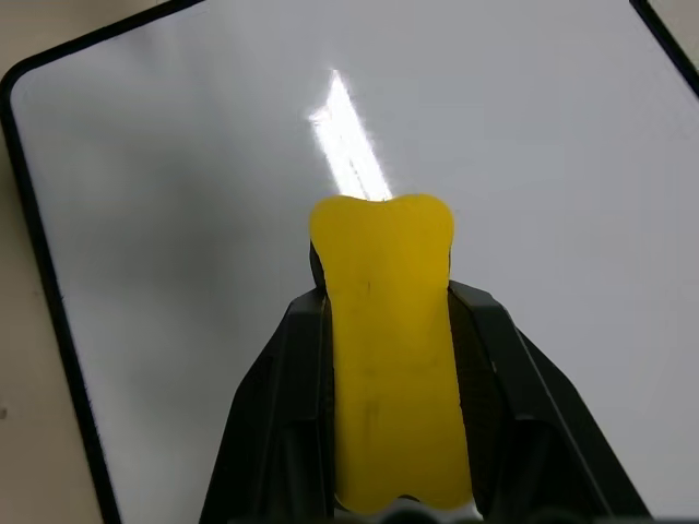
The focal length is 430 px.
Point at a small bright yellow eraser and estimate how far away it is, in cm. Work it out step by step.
Position in the image: (382, 250)
Edges: (380, 202), (399, 495)
Span in pixels = √((399 − 380)² + (495 − 202)²) = 294 px
True span ≈ 5.9 cm
Distance = focal length × true span ÷ span in pixels = 430 × 5.9 ÷ 294 = 8.6 cm
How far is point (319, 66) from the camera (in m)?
0.16
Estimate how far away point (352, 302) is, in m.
0.09
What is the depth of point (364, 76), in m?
0.16
